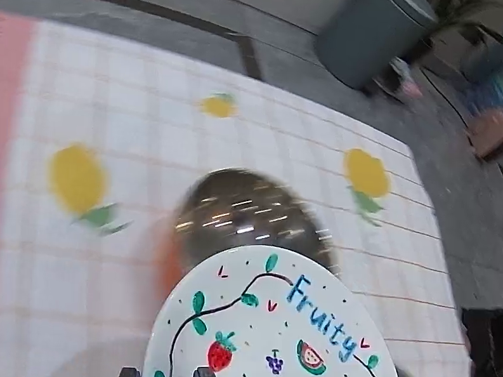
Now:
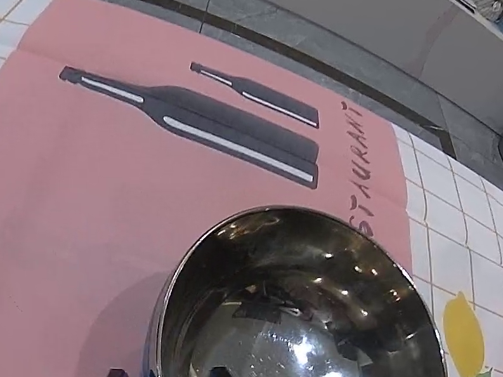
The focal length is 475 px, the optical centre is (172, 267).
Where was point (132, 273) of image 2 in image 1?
out of view
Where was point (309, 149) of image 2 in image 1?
out of view
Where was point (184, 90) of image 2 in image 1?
out of view
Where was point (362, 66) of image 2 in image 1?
out of view
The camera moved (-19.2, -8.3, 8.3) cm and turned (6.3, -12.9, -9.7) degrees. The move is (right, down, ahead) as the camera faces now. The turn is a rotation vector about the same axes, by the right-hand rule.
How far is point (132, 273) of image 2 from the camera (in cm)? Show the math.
Same point in image 1: out of view, so can't triangulate
Estimated depth ≈ 23.3 cm
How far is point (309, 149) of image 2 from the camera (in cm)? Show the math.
Same point in image 1: out of view, so can't triangulate
Estimated depth ≈ 31.3 cm
